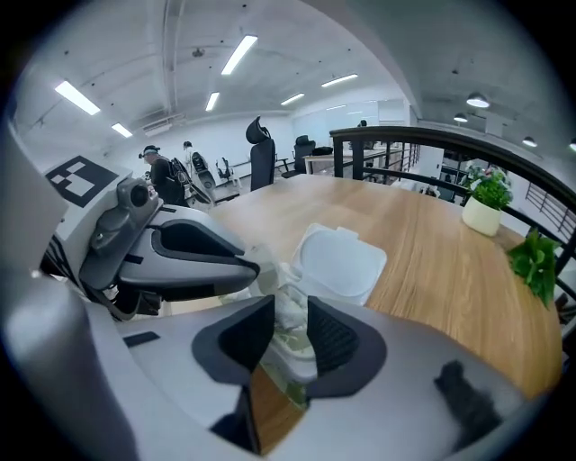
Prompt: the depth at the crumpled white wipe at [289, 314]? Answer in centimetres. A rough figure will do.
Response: 11 centimetres

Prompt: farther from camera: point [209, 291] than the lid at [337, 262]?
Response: no

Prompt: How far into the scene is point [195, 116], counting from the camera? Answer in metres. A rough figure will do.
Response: 3.60 metres

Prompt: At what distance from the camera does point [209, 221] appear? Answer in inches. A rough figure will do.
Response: 5 inches

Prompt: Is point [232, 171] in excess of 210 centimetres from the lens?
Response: yes

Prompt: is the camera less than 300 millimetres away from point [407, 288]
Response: yes

